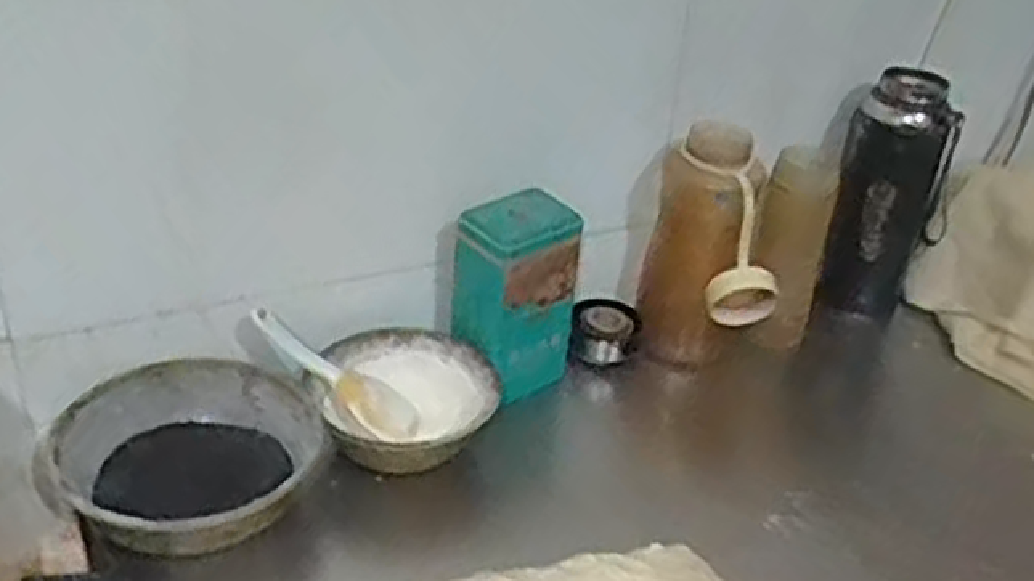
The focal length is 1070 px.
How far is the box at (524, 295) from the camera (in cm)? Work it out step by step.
Edge pixels: (532, 187), (506, 403)
True size ≈ 18.6 cm
Size in the image = √((532 - 506)² + (403 - 187)²) = 218 px
Depth = focal length × true size / size in the image = 1070 × 18.6 / 218 = 91.3 cm
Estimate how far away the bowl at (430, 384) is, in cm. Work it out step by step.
Edge pixels: (303, 385), (501, 385)
True size ≈ 16.1 cm
Size in the image = 501 - 303 = 198 px
Depth = focal length × true size / size in the image = 1070 × 16.1 / 198 = 87.0 cm
